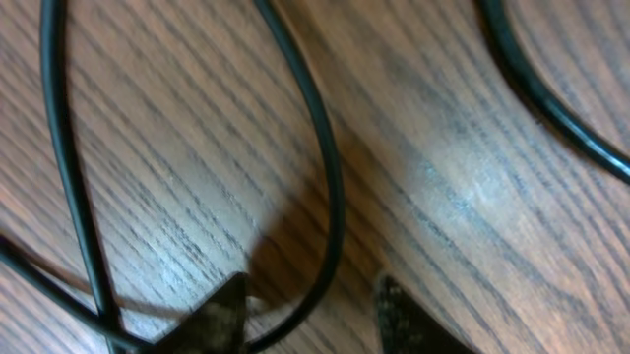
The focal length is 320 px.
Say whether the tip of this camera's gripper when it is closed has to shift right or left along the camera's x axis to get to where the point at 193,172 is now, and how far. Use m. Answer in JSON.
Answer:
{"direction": "left", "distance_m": 0.035}

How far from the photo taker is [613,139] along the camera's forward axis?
83mm

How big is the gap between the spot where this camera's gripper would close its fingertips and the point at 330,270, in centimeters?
0.8

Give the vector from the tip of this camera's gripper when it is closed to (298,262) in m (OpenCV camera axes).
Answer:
(-0.004, -0.008, 0.002)

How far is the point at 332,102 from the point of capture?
0.085m

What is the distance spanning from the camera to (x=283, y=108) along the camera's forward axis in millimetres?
86

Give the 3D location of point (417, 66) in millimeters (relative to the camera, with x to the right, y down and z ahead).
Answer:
(26, -29, 81)

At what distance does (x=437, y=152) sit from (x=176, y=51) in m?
0.075

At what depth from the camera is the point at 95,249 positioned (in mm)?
100

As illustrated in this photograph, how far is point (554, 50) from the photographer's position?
7.8 cm

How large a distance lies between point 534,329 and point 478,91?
0.076m

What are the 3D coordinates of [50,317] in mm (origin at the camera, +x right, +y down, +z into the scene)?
(-92, 48, 109)

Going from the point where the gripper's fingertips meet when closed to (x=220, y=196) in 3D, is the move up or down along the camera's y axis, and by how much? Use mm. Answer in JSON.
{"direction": "up", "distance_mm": 28}

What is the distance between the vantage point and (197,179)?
93mm

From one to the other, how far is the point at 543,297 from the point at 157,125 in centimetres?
12.5

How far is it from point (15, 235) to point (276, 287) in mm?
86

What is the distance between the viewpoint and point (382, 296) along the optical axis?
8.5 cm

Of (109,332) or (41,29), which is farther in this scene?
(109,332)

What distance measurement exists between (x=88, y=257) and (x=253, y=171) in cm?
6.1

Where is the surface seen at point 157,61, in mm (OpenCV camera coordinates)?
(-43, -31, 86)

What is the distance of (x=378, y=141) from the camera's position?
8.7cm

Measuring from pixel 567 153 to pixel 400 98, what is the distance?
4.7 cm

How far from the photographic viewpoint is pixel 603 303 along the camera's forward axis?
94 millimetres
